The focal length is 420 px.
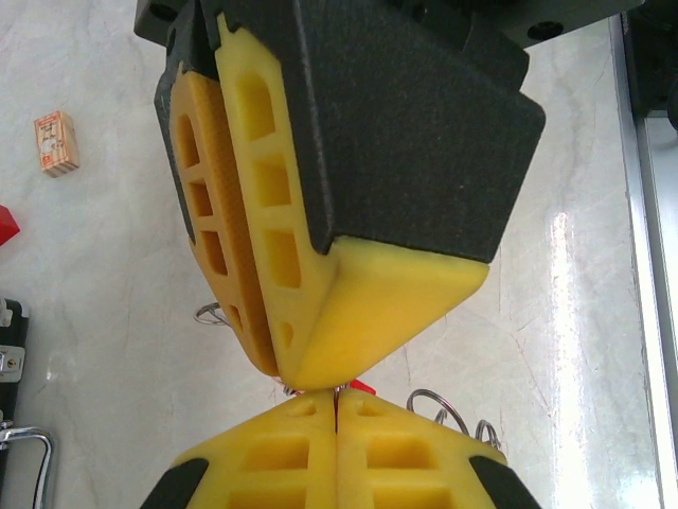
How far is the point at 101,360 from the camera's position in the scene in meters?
0.333

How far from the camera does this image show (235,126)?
68 millimetres

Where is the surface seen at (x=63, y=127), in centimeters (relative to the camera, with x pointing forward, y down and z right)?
(38.9, -12.1, -25.5)

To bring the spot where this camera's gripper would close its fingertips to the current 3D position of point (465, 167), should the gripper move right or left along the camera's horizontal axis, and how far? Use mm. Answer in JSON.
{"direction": "right", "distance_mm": 20}

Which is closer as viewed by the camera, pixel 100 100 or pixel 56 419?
pixel 56 419

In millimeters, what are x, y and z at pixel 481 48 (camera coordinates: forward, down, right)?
(72, -36, 26)

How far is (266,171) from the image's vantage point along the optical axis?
0.219 feet

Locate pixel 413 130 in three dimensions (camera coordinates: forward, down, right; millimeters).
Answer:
(58, -17, 11)

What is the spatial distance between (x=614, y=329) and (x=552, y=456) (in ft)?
0.319

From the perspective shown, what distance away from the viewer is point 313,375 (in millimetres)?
76

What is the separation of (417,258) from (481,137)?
0.023 meters

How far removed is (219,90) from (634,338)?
319 millimetres

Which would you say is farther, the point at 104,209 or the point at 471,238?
the point at 104,209

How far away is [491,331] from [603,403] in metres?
0.083

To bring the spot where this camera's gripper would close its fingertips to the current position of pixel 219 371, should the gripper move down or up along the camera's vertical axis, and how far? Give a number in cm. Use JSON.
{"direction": "down", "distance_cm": 5.3}

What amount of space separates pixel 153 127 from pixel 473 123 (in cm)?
39.1

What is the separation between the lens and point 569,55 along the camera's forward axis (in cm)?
35.1

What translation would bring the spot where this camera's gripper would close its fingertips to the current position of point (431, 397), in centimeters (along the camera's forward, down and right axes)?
(19.6, 6.3, 6.8)

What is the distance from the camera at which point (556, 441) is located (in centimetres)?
27.2

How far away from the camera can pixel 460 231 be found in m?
0.065

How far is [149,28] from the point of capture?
0.100 meters

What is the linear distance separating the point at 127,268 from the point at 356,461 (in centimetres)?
34.2

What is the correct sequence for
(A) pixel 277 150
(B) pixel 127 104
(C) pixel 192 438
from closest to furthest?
(A) pixel 277 150 → (C) pixel 192 438 → (B) pixel 127 104

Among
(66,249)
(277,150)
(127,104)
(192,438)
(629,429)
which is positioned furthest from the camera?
(127,104)

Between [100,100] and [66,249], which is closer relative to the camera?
[66,249]

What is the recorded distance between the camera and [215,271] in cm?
9.0

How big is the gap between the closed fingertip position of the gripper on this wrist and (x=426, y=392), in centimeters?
21.6
